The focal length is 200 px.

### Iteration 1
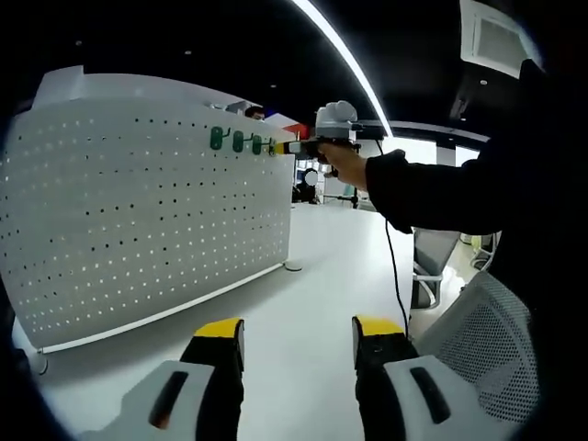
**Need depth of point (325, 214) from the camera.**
153.7 cm or so.


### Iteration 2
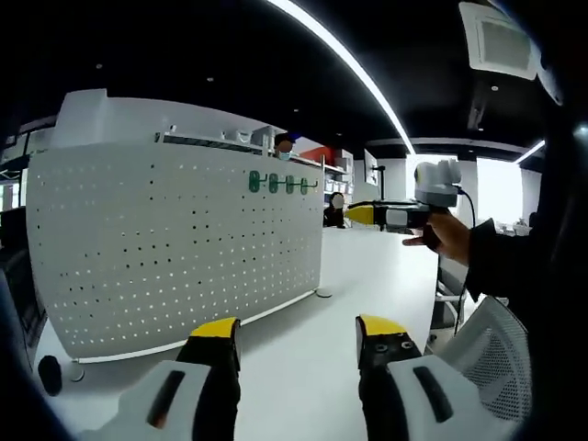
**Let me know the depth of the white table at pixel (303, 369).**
The depth is 27.1 cm.

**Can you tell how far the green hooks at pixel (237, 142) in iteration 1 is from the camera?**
That's 34.5 cm.

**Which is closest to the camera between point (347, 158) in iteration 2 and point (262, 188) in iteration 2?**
Closer: point (262, 188) in iteration 2

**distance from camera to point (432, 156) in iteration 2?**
Depth: 437.2 cm.

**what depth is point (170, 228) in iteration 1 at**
About 27.1 cm from the camera.

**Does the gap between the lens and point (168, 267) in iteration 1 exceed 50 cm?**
no

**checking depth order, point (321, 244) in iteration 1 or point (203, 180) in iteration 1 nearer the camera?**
That would be point (203, 180) in iteration 1.

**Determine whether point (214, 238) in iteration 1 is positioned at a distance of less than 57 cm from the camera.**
yes

